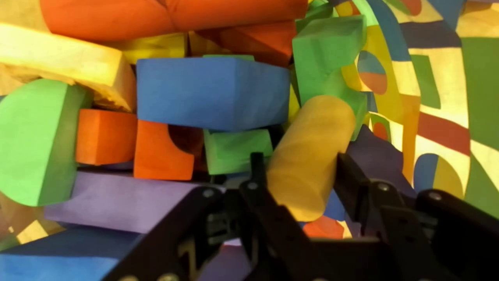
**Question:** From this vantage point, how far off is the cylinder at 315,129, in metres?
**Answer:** The depth is 0.168 metres.

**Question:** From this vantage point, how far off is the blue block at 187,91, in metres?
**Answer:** The depth is 0.163 metres.

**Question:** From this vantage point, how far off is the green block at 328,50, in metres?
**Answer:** The depth is 0.180 metres.

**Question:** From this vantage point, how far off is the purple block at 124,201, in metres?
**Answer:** The depth is 0.204 metres.

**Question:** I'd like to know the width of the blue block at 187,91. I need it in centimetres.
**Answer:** Something like 4.0 centimetres.

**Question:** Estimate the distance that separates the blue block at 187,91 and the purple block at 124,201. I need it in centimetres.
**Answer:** Roughly 9.8 centimetres.

